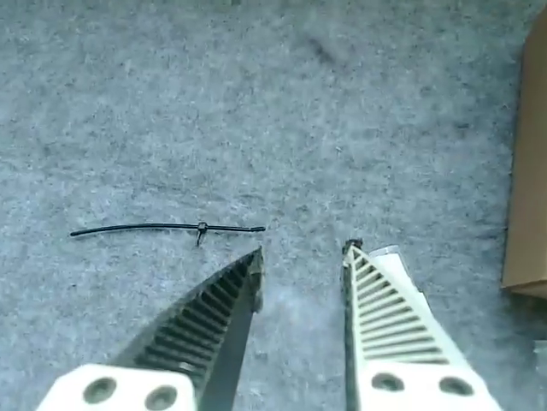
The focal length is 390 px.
excess range of the point at (x=261, y=25) relative to the point at (x=471, y=305): 2.5 in
camera-nearest of the point at (x=400, y=350) and the point at (x=336, y=163): The point at (x=400, y=350)
the point at (x=477, y=17) distance from lens: 9.3 in
camera-to-point at (x=29, y=307) distance: 8.3 in
depth of the point at (x=354, y=171): 8.4 in
the point at (x=29, y=307) distance from the point at (x=261, y=25): 8.5 in
